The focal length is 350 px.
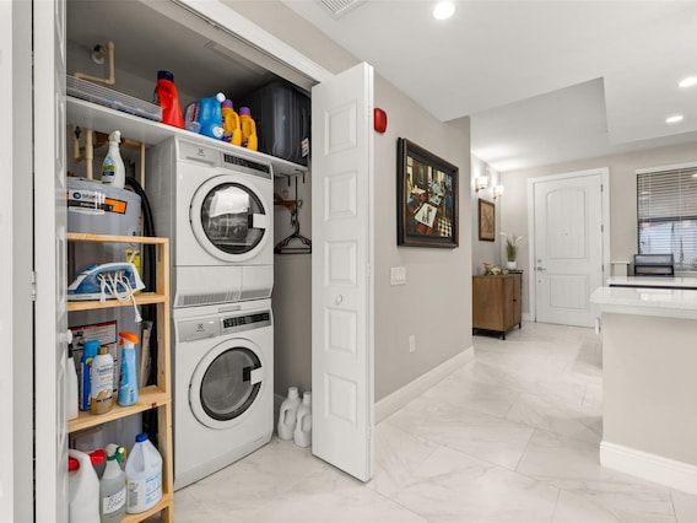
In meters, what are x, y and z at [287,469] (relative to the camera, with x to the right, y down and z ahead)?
(-0.31, 1.06, 1.77)

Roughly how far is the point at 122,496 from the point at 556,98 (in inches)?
166

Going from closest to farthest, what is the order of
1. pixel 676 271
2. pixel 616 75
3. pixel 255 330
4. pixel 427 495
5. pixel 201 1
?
pixel 201 1 < pixel 427 495 < pixel 255 330 < pixel 616 75 < pixel 676 271

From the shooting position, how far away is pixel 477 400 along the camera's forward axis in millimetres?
2678

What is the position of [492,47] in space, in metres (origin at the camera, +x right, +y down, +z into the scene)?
(0.86, -1.29, 2.15)

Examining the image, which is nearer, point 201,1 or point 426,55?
point 201,1

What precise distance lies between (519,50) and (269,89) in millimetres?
1544

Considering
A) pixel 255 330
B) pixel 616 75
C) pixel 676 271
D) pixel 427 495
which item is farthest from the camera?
pixel 676 271

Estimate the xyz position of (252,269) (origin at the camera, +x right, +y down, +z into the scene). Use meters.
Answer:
(-0.53, 0.04, 1.89)

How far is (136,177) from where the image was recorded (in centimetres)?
187

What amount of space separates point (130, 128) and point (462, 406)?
265 cm

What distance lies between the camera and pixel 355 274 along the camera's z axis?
169cm

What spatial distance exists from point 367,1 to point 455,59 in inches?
30.9

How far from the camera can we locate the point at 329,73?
1943mm

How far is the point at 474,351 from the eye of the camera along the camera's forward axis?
398cm

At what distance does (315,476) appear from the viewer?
171 cm

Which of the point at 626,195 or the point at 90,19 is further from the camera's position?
the point at 626,195

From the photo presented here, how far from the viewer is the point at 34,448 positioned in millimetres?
762

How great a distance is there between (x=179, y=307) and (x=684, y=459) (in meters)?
2.43

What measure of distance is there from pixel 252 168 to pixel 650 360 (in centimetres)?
221

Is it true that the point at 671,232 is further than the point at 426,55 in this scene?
Yes

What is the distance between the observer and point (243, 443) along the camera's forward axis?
1844 millimetres

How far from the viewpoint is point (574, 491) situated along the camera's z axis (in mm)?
1650
